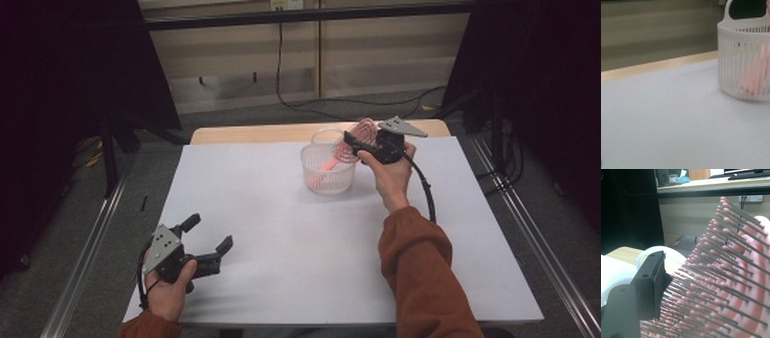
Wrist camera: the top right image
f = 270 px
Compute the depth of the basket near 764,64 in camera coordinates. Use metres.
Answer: Maybe 0.33 m.
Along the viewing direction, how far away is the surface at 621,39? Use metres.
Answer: Maybe 1.58 m.
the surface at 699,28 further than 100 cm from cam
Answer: yes
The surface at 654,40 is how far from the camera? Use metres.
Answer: That's 1.69 m.
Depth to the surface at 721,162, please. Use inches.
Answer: It's about 10 in away.
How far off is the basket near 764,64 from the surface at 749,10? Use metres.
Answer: ~1.22 m
